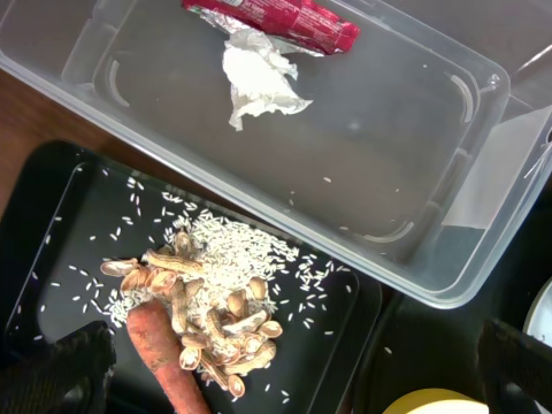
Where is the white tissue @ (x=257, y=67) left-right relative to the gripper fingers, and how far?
left: 2.8 centimeters
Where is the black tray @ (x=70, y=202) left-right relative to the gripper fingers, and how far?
left: 18.5 centimeters
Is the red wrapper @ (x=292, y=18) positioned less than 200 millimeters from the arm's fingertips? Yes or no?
no
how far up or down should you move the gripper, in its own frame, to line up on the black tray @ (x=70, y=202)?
down: 5.8 centimeters
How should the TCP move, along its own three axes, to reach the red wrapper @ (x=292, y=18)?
left: 0.4 centimeters, up: 7.7 centimeters, forward: 26.0 centimeters
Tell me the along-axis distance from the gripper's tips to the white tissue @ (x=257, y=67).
20.4 centimeters
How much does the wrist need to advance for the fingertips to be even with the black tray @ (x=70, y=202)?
20.3 centimeters
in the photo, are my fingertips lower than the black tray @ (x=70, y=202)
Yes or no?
yes
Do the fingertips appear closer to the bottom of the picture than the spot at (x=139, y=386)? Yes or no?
no
